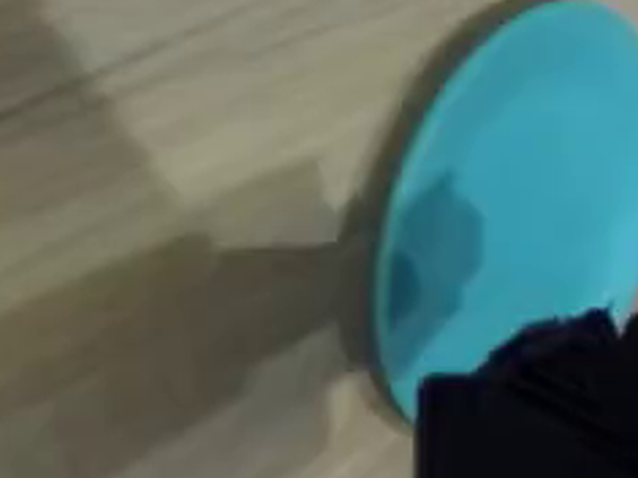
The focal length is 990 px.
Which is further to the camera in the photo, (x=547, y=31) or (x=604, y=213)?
(x=604, y=213)

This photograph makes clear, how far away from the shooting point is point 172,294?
183mm

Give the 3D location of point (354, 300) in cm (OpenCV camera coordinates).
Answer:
(0.8, 1.3, 21.8)

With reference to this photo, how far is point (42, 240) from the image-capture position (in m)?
0.163

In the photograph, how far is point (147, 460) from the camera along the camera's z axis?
0.190m

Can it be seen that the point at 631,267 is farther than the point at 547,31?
Yes

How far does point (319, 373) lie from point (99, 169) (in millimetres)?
74

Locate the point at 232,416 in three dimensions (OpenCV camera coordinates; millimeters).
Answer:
(-17, 36, 202)

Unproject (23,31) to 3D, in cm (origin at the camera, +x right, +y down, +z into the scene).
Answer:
(-4.4, -3.1, 15.1)

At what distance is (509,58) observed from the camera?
21.9 centimetres

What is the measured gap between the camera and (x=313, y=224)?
0.202m

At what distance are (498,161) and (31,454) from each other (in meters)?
0.122

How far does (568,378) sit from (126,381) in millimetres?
79

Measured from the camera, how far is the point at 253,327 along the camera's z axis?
19.9cm

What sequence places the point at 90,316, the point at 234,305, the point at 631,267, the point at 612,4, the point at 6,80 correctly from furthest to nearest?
the point at 631,267 > the point at 612,4 > the point at 234,305 > the point at 90,316 > the point at 6,80

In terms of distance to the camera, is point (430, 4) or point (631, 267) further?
point (631, 267)

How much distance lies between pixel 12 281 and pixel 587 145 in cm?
15.4

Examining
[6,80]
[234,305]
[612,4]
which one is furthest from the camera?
[612,4]

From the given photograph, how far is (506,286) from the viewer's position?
0.815 feet

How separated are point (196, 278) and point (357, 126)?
0.046 metres

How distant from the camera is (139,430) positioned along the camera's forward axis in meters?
0.187

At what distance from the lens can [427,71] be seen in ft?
0.698

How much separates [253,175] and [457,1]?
0.063m
